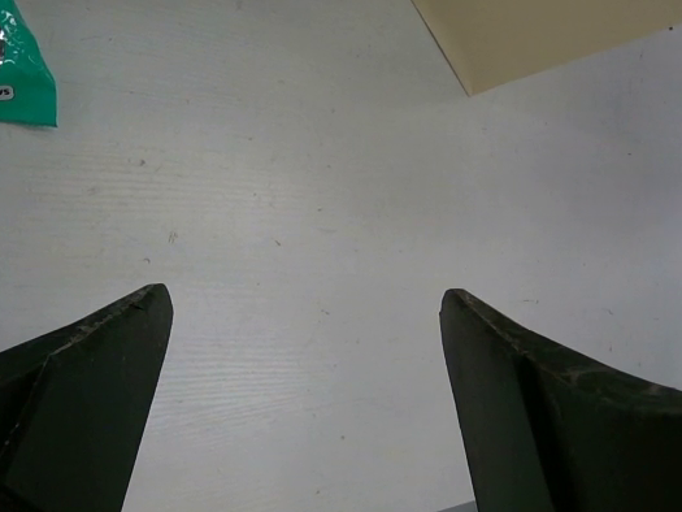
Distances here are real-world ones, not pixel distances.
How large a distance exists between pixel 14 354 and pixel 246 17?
0.278 metres

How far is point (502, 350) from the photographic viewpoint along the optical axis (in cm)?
10.0

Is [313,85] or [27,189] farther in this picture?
[313,85]

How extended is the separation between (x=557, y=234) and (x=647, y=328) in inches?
6.58

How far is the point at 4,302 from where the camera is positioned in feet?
0.814

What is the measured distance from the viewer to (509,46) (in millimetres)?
352

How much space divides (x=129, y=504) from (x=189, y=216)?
164mm

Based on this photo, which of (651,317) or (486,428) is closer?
(486,428)

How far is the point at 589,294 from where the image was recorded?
485mm

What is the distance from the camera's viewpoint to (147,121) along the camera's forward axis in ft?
0.929

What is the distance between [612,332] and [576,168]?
0.163 m

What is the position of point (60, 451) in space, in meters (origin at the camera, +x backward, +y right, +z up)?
(-0.090, -0.050, -0.035)

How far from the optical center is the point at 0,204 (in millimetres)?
247

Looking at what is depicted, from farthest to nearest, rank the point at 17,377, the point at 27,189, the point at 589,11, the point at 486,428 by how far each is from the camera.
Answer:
the point at 589,11 > the point at 27,189 > the point at 486,428 > the point at 17,377

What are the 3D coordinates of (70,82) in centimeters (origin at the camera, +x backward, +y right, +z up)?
(-26.3, -14.4, 9.3)

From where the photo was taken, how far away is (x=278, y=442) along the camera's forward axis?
1.065 ft

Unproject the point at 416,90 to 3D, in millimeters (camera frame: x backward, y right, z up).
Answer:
(-382, 56, 125)

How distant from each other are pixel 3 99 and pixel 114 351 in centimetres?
19.5

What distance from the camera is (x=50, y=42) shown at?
0.844ft

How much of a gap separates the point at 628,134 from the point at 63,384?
568 millimetres

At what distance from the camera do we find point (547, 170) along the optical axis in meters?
0.457

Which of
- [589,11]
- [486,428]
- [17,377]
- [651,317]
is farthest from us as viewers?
[651,317]

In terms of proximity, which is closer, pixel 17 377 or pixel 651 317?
pixel 17 377
